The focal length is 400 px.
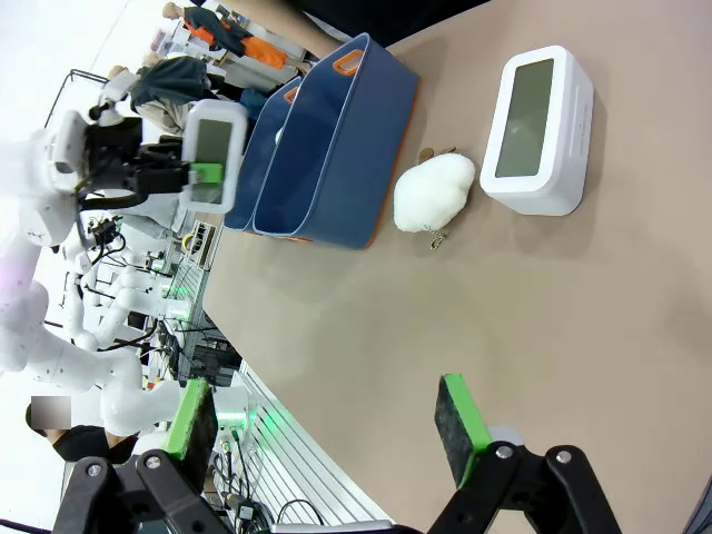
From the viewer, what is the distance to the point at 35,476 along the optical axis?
249.5cm

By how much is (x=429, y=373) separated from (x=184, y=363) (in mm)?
1984

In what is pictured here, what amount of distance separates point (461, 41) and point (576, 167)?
0.284m

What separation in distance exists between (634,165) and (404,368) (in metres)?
0.277

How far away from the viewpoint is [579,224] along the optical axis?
0.885ft

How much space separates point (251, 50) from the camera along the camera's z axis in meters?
2.219

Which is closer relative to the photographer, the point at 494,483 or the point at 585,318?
the point at 494,483

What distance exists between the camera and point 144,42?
2762mm

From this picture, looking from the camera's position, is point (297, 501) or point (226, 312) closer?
point (297, 501)

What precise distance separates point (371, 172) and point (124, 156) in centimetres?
29.7

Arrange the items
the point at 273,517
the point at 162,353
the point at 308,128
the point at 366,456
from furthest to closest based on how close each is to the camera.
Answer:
1. the point at 162,353
2. the point at 273,517
3. the point at 308,128
4. the point at 366,456

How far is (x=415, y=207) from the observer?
1.229 feet

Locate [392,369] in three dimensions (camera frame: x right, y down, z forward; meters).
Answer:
(0.036, 0.097, 0.404)

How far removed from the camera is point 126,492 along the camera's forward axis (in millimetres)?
83

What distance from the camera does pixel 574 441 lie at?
9.05 inches

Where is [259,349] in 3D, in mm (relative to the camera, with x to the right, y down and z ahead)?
(-175, 135, 707)

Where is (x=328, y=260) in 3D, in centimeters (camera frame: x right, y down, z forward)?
(-4.0, -2.0, 57.4)

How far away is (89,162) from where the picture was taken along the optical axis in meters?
0.385

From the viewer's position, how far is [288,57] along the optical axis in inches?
93.54

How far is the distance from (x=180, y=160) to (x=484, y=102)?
346 mm

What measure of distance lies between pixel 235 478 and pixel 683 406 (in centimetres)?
114.2

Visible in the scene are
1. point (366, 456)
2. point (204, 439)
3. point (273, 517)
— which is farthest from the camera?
point (273, 517)
